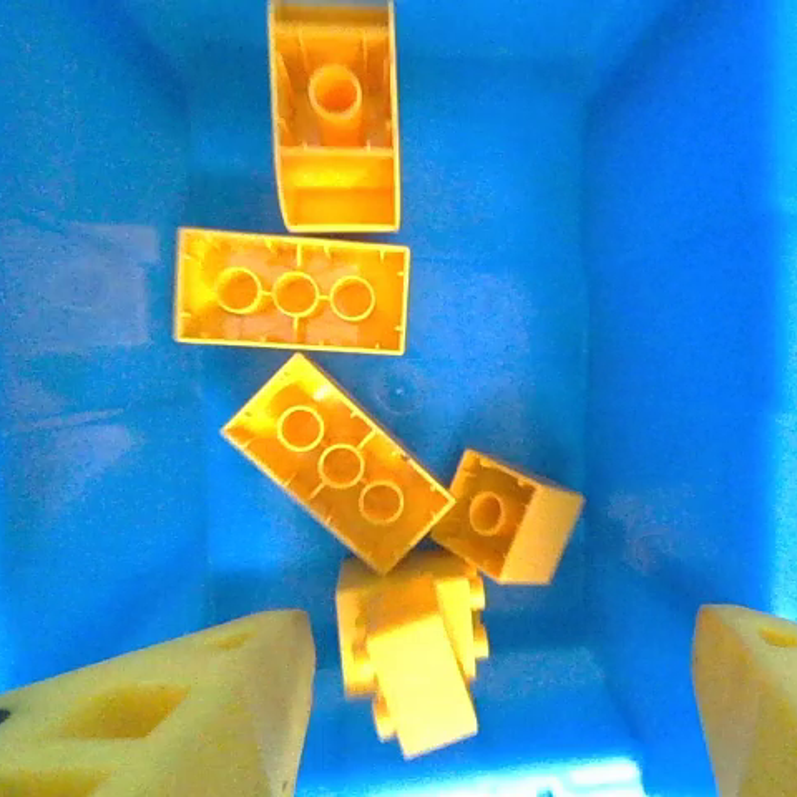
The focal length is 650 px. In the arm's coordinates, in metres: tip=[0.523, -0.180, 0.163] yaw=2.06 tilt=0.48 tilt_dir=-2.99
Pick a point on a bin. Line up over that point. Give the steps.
Bin: at (691, 215)
Where the gripper would land: (442, 517)
Gap right in the image ≈ 0.052 m
Gap up in the image ≈ 0.077 m
Image right, in the arm's axes = (cos(yaw), sin(yaw)) = (cos(2.06), sin(2.06)) = (-0.470, 0.883)
Image up, in the arm's axes = (-sin(yaw), cos(yaw)) = (-0.883, -0.470)
Move = gap right * image right + gap up * image up = 0.052 * (-0.470, 0.883) + 0.077 * (-0.883, -0.470) = (-0.092, 0.010) m
Target = tip + move = (0.523, -0.180) + (-0.092, 0.010) = (0.431, -0.170) m
Length of the move = sqrt((-0.092)^2 + 0.010^2) = 0.093 m
Lined up before moving (within 0.02 m)? 0.093 >= 0.02, so no
